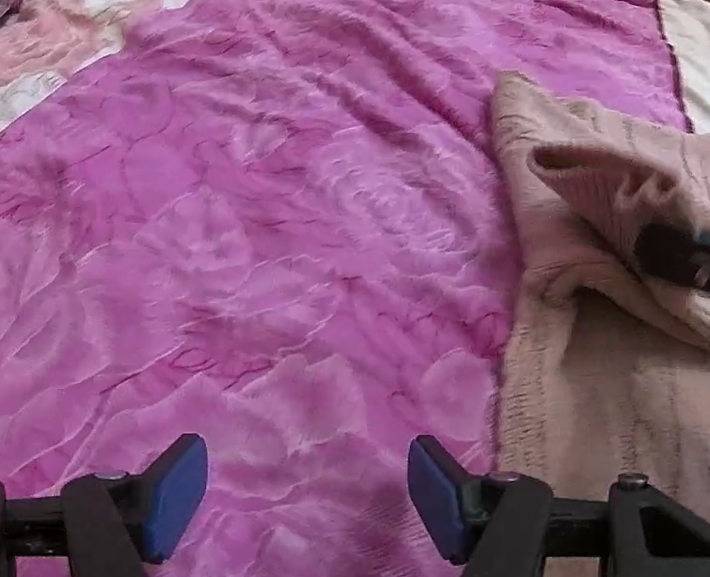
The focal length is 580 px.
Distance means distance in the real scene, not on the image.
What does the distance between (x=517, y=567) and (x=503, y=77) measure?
0.328 metres

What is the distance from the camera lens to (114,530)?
0.077 metres

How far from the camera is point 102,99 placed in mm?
301

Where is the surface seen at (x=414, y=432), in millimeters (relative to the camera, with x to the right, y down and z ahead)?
(21, 48, 193)

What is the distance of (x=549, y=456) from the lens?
18.9cm

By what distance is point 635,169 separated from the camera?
0.206 metres

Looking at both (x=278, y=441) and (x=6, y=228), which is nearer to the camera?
(x=278, y=441)

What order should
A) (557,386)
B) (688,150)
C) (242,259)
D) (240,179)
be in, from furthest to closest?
(688,150) → (240,179) → (242,259) → (557,386)

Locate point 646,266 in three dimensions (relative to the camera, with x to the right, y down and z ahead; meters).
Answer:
(0.117, -0.010, 0.214)

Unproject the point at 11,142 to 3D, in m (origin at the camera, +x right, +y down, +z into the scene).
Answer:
(-0.178, -0.079, 0.261)

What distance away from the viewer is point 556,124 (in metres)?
0.317

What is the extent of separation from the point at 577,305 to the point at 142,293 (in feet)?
0.587

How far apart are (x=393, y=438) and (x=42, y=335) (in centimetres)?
13.3

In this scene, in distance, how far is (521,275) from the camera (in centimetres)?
24.8

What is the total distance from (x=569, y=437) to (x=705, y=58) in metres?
0.550

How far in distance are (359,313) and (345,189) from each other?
75mm

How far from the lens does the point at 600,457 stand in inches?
7.69

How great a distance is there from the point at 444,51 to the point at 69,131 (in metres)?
0.257

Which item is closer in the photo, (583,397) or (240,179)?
(583,397)

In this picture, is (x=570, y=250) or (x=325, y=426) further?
(x=570, y=250)

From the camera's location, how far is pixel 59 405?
17.8 cm

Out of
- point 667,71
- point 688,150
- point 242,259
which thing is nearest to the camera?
point 242,259

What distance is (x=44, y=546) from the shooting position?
0.083 metres
